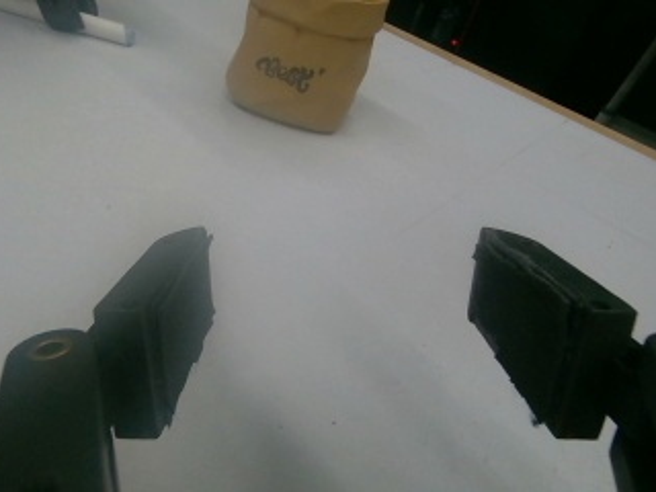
Distance of the spot at pixel (431, 374) relative to the tan pouch at (304, 62)?
1. 0.18 m 2. 0.06 m 3. 0.04 m 4. 0.10 m
1
Distance of the spot at pixel (429, 423) relative to the spot at pixel (554, 406)?
1. 0.05 m 2. 0.08 m
2
Distance of the spot at pixel (290, 361) relative to the spot at pixel (156, 128)?
1. 0.02 m 2. 0.03 m 3. 0.16 m 4. 0.07 m
3
